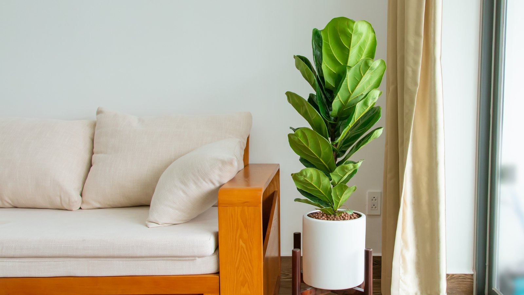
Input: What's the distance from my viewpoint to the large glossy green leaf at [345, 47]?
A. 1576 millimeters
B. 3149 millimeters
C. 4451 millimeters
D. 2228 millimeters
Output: D
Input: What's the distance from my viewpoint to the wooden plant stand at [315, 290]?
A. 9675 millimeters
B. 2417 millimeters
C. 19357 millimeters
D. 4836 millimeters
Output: B
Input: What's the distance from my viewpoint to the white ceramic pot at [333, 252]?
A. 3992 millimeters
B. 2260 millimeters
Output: B
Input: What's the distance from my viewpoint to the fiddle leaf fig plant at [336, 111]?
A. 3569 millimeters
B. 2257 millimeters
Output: B
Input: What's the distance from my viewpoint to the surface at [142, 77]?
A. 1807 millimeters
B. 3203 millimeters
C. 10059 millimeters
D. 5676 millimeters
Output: B
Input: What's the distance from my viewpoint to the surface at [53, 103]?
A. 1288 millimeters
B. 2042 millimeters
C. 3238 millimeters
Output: C
